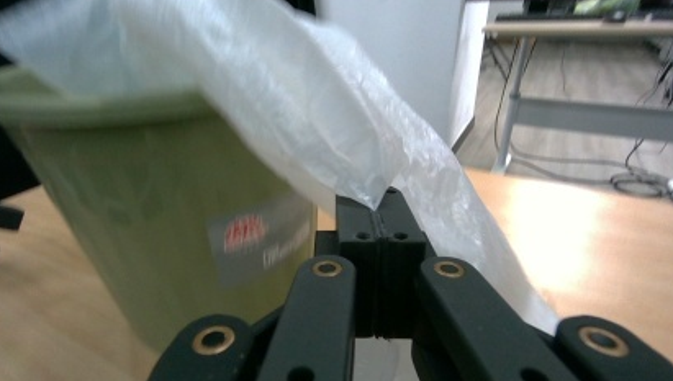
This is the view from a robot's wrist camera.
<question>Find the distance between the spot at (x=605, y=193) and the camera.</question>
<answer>44.7 cm</answer>
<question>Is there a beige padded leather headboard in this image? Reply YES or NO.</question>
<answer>NO</answer>
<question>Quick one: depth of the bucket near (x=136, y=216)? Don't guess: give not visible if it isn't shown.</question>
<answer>18.1 cm</answer>
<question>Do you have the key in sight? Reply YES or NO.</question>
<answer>NO</answer>
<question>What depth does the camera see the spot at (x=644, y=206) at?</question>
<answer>41.8 cm</answer>
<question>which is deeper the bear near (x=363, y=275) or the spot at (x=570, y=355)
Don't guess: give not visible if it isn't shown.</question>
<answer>not visible</answer>
